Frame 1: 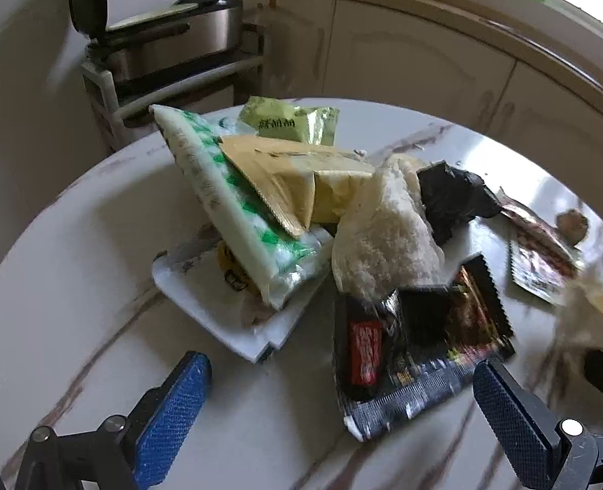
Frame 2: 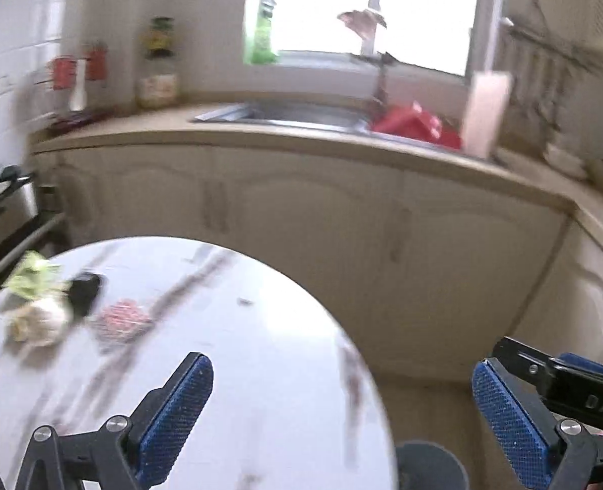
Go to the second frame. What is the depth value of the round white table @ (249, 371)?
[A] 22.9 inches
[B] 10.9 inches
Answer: B
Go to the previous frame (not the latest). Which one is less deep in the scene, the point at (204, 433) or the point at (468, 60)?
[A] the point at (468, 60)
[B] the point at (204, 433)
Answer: B
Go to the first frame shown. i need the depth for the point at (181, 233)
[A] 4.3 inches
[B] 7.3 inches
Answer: B
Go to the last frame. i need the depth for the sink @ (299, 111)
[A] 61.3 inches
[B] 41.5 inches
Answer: B
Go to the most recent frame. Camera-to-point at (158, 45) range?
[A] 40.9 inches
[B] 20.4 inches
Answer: A
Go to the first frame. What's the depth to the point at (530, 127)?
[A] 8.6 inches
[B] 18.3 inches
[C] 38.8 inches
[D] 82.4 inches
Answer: B
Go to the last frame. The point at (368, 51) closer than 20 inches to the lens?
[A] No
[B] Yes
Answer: A
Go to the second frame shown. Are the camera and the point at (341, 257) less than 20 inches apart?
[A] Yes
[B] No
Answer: B
